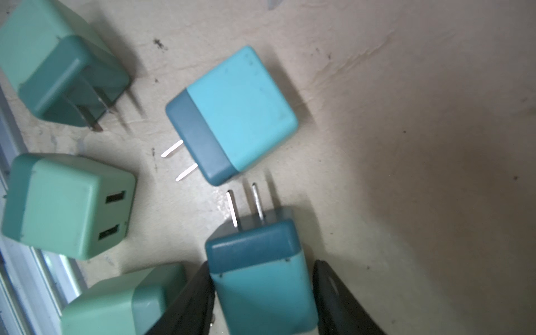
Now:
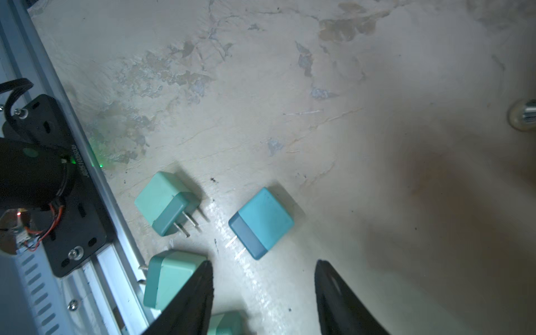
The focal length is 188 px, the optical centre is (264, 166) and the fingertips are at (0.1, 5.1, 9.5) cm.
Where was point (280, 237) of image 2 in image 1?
[267, 151]
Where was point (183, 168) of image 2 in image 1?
[107, 15]
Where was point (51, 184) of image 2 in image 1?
out of view
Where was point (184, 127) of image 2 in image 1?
out of view
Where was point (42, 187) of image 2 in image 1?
out of view
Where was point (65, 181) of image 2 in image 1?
out of view
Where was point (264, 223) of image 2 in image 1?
[236, 116]
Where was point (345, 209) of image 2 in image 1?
[393, 128]
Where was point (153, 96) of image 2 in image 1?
out of view
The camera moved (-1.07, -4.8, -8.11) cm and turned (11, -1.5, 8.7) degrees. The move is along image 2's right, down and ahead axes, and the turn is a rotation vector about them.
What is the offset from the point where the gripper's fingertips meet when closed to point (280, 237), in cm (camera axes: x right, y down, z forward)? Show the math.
Same point in image 1: (267, 151)
Lens distortion: small, but non-square pixels can throw off triangulation
Depth by eye ≈ 15.8 cm
Right of the camera ≈ 1.3 cm
Down from the camera ≈ 5.6 cm
From the fingertips = (right, down, depth) - fingertips = (1.3, 5.6, 15.8) - (0.1, 5.1, 9.5) = (1.2, 0.5, 6.3) cm
Would the fingertips close on that exact spot? no
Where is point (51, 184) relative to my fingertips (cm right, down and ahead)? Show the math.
Same point in image 1: out of view, so can't triangulate
Depth by eye ≈ 19.3 cm
Right of the camera = (x - centre x) * depth / focal length = (51 - 264) * 19.3 / 188 = -21.9 cm
Down from the camera = (y - centre y) * depth / focal length = (184 - 166) * 19.3 / 188 = 1.8 cm
From the fingertips = (right, down, depth) - fingertips = (-21.9, 1.8, 19.3) - (0.1, 5.1, 9.5) = (-22.0, -3.3, 9.8) cm
Would the fingertips close on that exact spot? no
